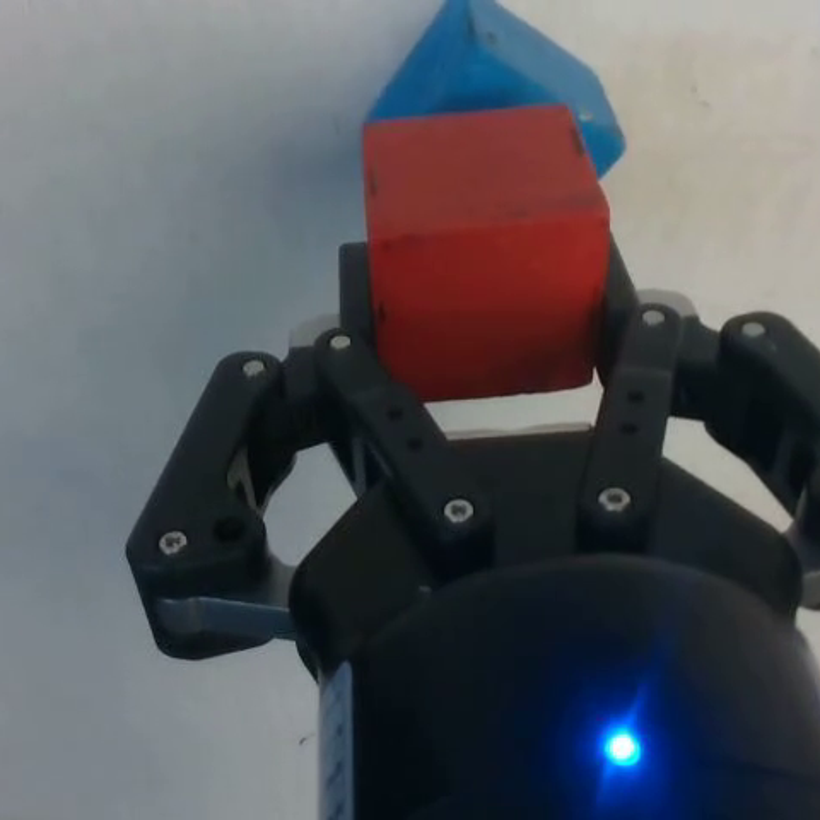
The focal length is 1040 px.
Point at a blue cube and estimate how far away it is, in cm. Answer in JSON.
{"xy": [504, 77], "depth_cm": 26.3}
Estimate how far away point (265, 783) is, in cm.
57.0
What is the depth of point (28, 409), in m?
0.397
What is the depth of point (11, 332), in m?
0.373
